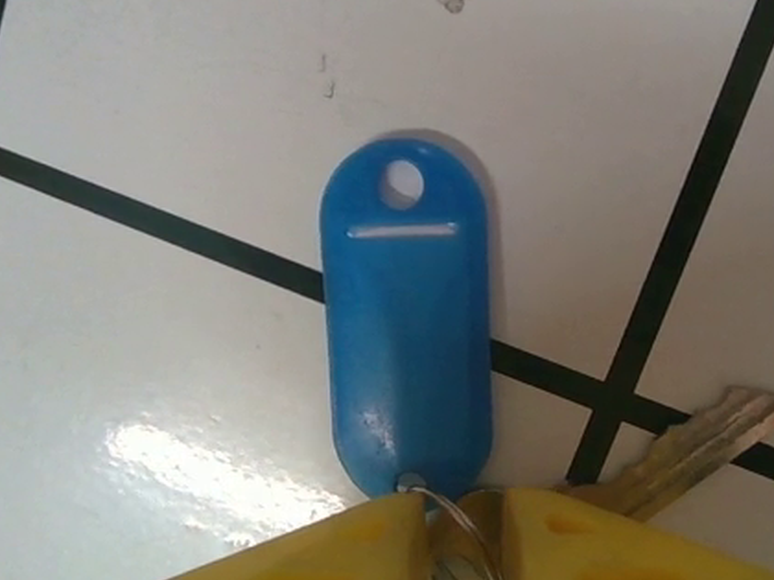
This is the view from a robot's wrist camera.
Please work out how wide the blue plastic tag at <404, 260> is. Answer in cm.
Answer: 2.1 centimeters.
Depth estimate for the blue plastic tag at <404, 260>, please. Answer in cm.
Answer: 9.4 centimeters.
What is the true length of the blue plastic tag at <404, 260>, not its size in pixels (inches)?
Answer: 1.7 inches.
